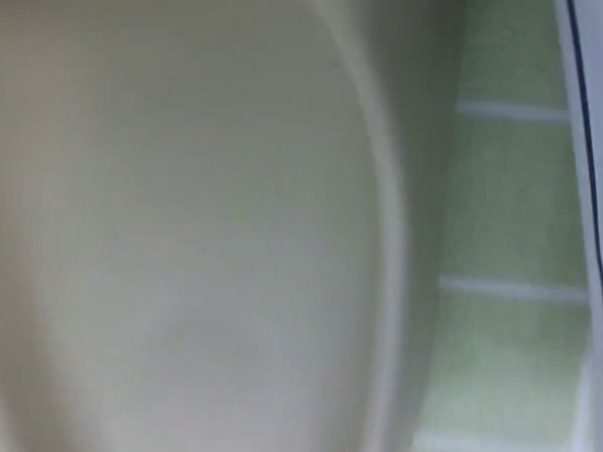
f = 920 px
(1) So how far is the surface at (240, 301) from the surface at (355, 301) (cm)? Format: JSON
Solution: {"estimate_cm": 2.5}
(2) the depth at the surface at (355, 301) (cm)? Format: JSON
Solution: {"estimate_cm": 18.6}
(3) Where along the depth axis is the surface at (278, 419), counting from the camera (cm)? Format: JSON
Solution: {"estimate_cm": 19.9}
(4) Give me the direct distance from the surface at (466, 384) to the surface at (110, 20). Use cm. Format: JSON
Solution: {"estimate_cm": 11.1}
